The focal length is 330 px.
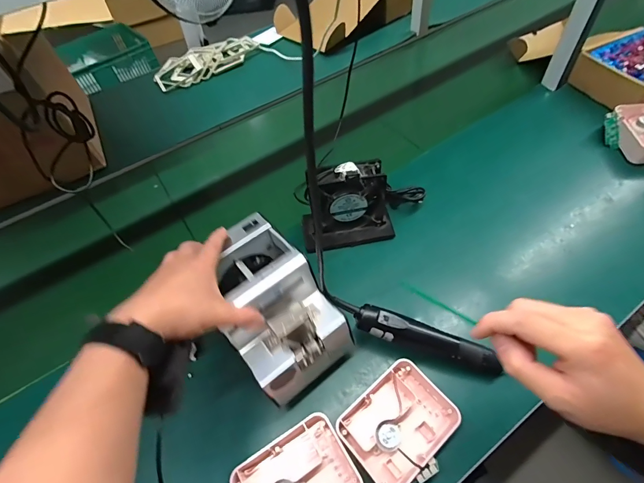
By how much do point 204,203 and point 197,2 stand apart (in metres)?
0.728

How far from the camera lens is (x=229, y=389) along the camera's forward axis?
18.78 inches

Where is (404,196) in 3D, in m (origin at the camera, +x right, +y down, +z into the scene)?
(0.153, -0.082, 0.613)

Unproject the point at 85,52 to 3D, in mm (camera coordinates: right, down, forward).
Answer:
(-1401, -1118, 2052)

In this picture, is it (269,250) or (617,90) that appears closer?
(269,250)

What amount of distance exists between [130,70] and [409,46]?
1.744 metres

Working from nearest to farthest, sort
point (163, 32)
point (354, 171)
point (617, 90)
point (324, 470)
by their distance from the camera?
point (324, 470)
point (354, 171)
point (617, 90)
point (163, 32)

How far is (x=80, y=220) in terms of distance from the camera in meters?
0.721

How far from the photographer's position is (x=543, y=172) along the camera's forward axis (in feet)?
2.129

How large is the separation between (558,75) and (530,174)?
0.296m

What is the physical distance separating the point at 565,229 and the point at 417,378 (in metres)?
0.384

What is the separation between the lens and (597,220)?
569 mm

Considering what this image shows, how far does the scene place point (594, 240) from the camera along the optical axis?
0.553 metres

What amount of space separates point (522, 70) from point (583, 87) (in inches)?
5.83

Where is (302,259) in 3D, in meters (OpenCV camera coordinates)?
(-0.023, 0.021, 0.389)

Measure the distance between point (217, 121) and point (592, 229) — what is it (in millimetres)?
1002

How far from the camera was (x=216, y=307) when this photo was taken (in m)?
0.327

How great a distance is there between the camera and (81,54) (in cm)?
203.5

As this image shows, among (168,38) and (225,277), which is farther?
(168,38)

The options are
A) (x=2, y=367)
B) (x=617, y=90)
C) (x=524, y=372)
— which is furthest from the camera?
(x=617, y=90)

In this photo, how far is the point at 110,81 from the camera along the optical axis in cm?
197.4

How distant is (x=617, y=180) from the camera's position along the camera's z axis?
0.624m

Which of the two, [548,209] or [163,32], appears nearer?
[548,209]
